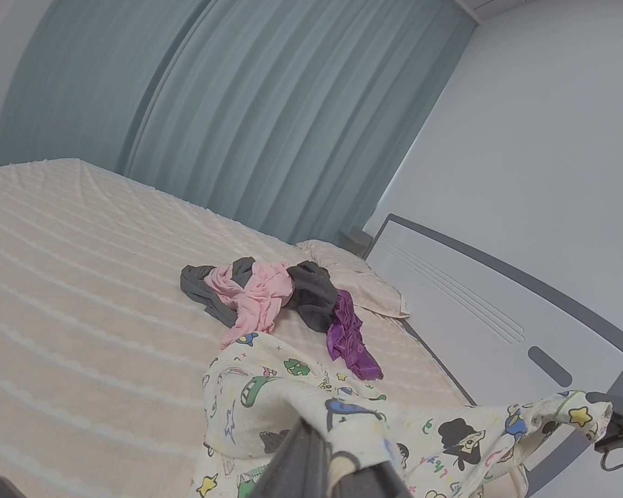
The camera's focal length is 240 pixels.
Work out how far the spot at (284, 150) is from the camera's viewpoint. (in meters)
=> approx. 1.566 m
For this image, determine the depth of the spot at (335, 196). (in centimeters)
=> approx. 181.4 cm
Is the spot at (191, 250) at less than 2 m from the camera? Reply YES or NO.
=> YES
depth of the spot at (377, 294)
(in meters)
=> approx. 1.001 m
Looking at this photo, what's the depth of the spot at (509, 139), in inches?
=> approx. 34.1 in
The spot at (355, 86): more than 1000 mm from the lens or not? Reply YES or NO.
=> YES
